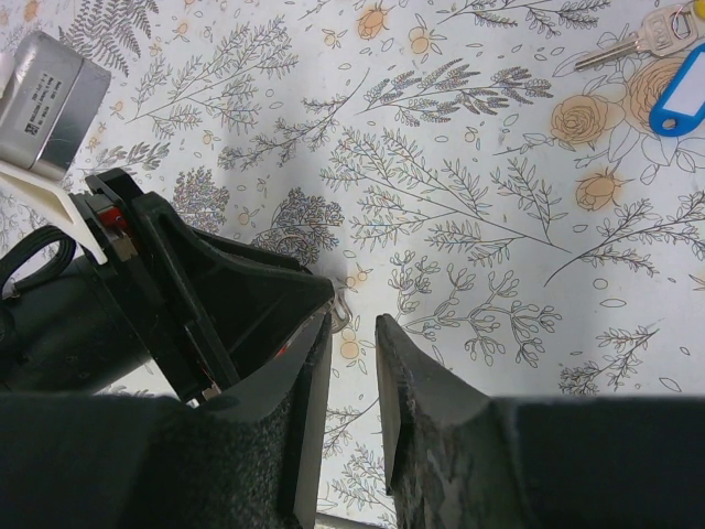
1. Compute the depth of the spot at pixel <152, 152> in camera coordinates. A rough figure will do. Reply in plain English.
Looking through the camera, the spot at pixel <152, 152> is about 35cm away.
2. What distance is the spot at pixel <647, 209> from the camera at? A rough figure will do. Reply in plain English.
The distance between the lens and the spot at pixel <647, 209> is 21cm.
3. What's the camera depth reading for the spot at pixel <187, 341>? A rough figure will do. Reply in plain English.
The distance between the lens and the spot at pixel <187, 341> is 19cm.
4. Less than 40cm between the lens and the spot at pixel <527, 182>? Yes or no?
yes
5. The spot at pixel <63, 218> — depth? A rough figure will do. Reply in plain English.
From the lens, the spot at pixel <63, 218> is about 15cm away.
